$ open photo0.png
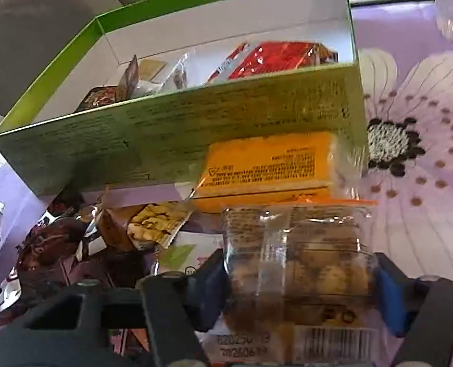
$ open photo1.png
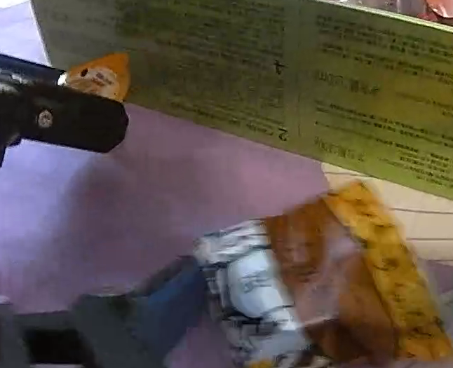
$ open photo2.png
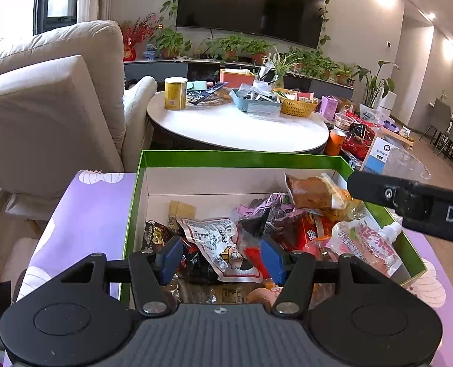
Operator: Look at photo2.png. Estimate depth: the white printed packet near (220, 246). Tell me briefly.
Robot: Close to 193 millimeters.
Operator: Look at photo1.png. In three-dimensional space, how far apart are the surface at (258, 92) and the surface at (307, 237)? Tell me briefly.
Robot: Approximately 63 millimeters.
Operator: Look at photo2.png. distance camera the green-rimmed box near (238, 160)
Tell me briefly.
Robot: About 275 millimeters from the camera.
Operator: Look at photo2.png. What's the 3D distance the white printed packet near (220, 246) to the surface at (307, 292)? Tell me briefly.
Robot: Around 131 millimeters, point to point.
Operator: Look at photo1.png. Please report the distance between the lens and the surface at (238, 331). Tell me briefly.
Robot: Its depth is about 136 millimeters.
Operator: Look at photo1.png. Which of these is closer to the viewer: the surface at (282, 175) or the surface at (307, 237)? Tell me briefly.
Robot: The surface at (307, 237).
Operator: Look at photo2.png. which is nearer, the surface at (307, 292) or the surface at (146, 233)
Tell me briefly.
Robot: The closer one is the surface at (307, 292).
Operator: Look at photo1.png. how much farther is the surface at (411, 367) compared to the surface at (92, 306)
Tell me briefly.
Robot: 41 millimeters, approximately.
